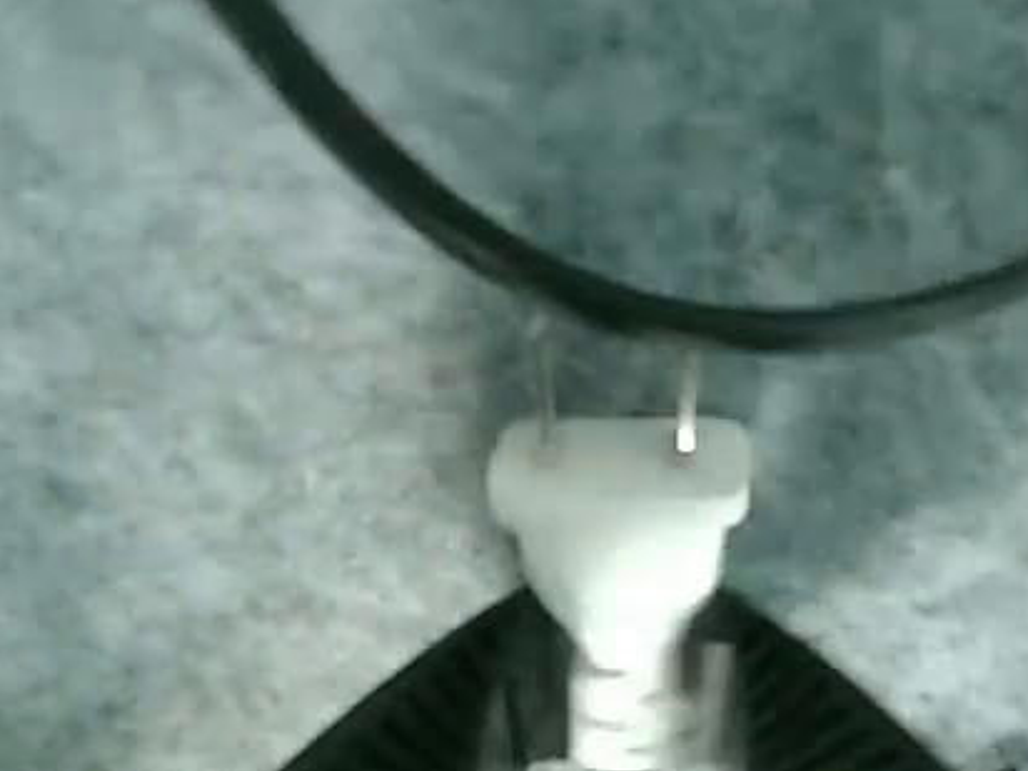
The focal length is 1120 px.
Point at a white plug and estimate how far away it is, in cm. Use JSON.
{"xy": [620, 520], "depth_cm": 10.1}
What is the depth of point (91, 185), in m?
0.102
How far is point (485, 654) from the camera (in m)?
0.107
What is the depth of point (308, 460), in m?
0.113
